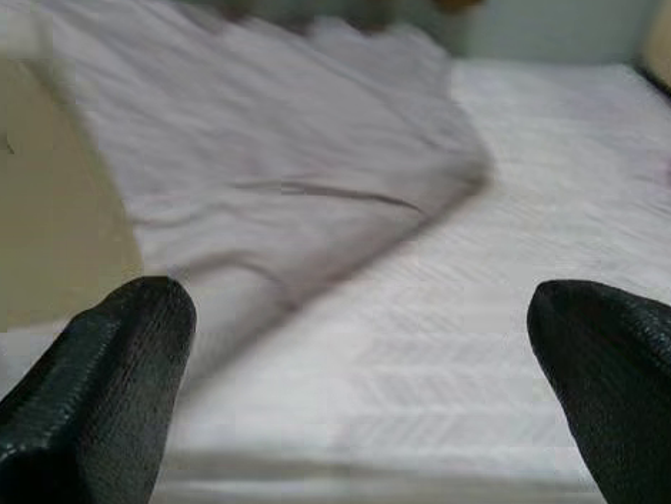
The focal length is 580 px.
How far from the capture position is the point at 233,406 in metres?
0.429

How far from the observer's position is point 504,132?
878 mm

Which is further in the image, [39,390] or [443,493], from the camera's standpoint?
[443,493]

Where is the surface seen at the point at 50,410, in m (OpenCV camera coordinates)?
(-0.030, 0.017, 0.061)

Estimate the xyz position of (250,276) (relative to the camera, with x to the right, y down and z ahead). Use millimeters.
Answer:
(-68, 20, 463)

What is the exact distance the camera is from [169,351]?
0.090 metres

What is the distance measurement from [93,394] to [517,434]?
0.427 metres

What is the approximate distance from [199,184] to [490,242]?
0.325 m

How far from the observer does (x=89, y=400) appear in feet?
0.206

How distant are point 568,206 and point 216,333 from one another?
0.484 meters

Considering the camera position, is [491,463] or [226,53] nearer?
[491,463]

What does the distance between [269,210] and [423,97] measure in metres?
0.432

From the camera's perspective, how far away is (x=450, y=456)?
0.424 meters

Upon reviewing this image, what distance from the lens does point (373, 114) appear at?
82.6 cm

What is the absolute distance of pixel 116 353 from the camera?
7.0 centimetres

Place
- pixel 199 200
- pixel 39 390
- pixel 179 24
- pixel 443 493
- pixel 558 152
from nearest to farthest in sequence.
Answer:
pixel 39 390
pixel 443 493
pixel 199 200
pixel 558 152
pixel 179 24

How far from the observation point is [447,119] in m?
0.839

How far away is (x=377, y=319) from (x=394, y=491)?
14.7 cm

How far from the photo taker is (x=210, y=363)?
0.427 m

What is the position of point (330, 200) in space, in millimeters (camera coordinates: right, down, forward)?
(-5, -51, 579)

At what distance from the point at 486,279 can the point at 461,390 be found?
15.1cm

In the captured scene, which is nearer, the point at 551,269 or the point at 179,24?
the point at 551,269

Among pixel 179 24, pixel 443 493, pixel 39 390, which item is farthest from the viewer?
pixel 179 24
